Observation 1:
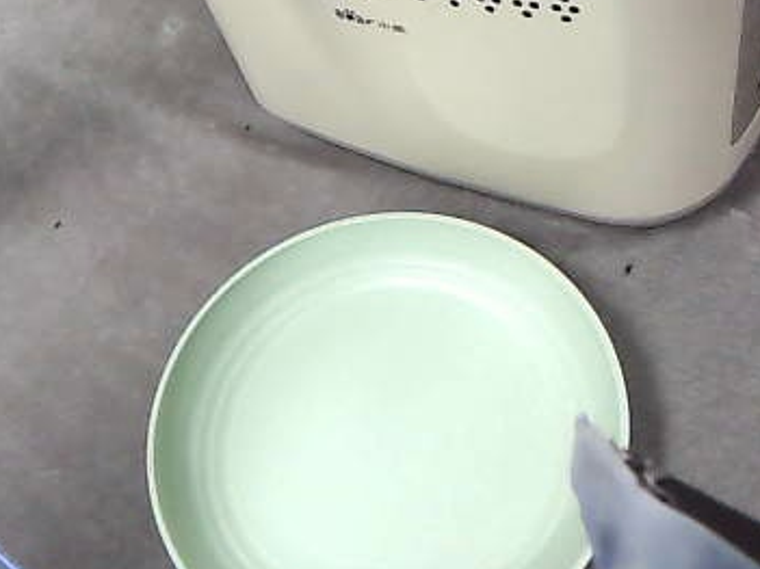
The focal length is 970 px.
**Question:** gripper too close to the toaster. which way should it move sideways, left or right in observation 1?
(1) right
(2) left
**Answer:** 2

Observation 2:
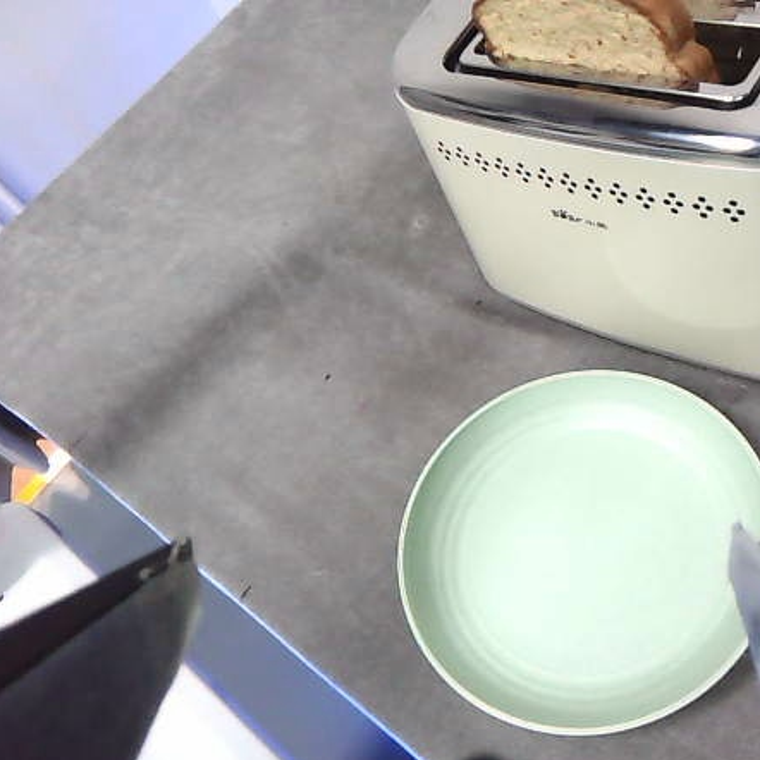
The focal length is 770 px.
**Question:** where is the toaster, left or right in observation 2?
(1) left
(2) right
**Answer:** 2

